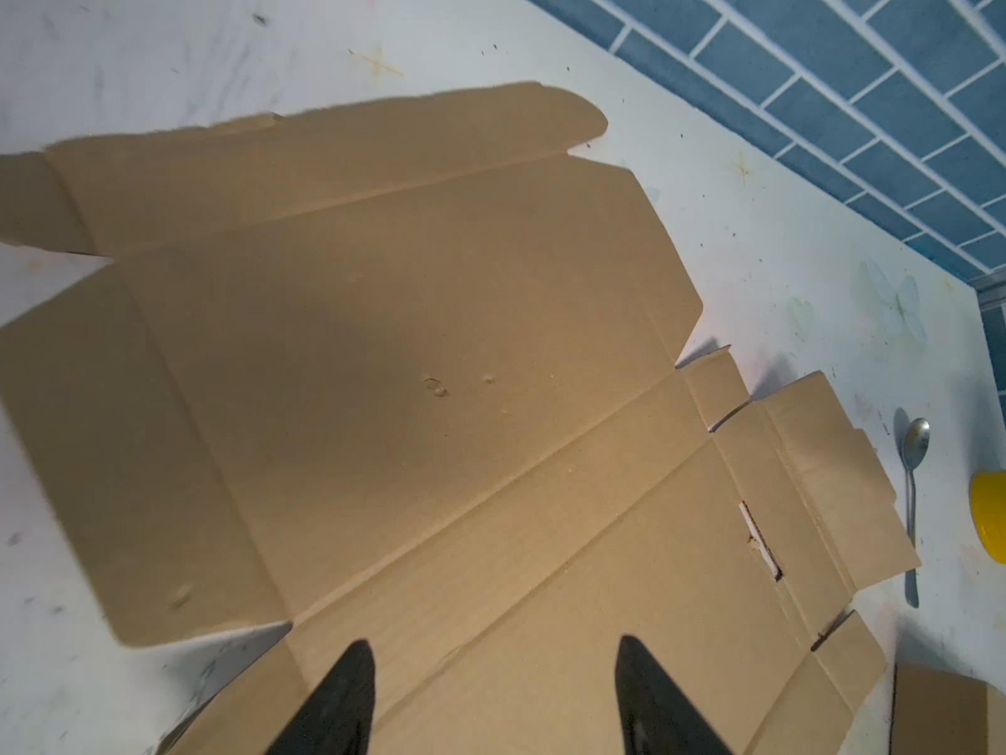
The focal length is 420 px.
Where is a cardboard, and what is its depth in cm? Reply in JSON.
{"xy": [358, 415], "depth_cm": 20.6}
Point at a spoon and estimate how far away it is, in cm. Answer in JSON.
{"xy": [916, 441], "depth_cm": 40.2}
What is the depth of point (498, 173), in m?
0.272
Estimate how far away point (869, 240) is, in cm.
46.6
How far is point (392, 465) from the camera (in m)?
0.208
